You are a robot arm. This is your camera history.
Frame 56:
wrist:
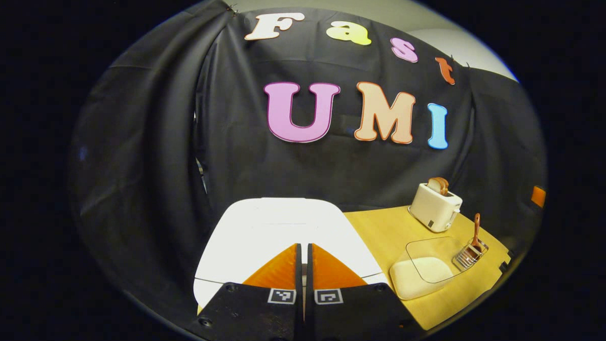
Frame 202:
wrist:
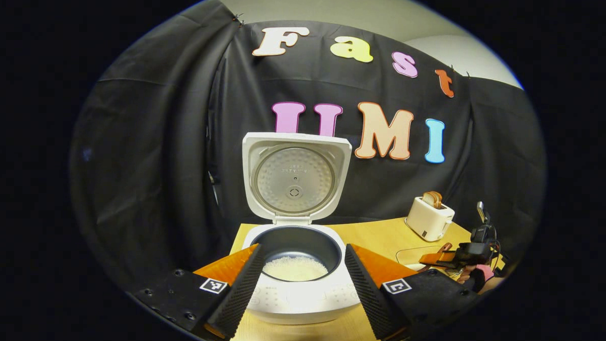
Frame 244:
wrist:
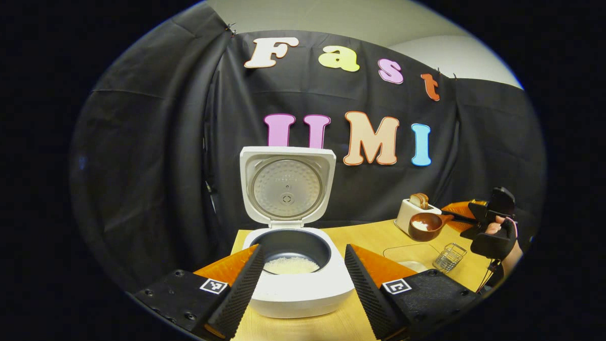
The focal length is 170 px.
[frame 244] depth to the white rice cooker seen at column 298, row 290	0.204 m
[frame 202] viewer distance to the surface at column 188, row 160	0.508 m
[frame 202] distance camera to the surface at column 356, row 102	0.650 m
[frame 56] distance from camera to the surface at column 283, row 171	0.686 m
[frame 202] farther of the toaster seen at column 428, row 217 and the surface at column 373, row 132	the surface at column 373, row 132
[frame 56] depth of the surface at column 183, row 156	0.475 m
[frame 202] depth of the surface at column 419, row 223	0.555 m
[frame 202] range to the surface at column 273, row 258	0.395 m
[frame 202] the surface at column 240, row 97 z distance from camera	0.617 m
